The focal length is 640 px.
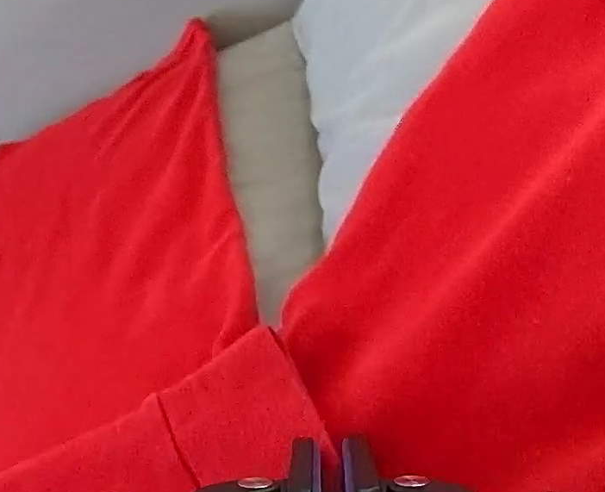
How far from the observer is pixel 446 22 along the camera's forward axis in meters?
0.257

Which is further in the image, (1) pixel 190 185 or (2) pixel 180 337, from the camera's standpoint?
(1) pixel 190 185

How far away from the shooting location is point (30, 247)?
0.375 m

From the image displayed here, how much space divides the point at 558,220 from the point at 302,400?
8.6 centimetres

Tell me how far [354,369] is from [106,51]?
1.385 ft

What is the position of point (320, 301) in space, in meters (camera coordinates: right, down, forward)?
(0.006, 0.018, 0.205)

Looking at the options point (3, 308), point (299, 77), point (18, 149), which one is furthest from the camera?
point (18, 149)

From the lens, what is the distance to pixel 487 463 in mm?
138

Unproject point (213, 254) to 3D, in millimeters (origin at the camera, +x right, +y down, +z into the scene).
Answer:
(-41, 4, 292)

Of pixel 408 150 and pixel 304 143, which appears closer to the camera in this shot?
pixel 408 150

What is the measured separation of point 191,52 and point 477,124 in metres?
0.328

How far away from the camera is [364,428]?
0.533ft

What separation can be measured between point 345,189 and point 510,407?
146 millimetres

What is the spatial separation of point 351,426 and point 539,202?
7.8 centimetres

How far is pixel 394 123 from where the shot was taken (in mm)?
249

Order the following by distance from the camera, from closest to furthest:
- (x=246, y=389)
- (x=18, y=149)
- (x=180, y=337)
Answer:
(x=246, y=389)
(x=180, y=337)
(x=18, y=149)

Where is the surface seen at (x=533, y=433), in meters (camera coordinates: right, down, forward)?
(0.052, 0.042, 0.133)

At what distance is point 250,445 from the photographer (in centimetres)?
17.9

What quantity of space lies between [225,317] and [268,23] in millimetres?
312

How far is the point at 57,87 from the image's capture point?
516 millimetres

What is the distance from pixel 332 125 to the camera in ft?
1.031

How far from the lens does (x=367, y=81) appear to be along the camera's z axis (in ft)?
0.951

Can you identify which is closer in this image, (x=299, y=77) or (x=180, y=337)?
(x=180, y=337)
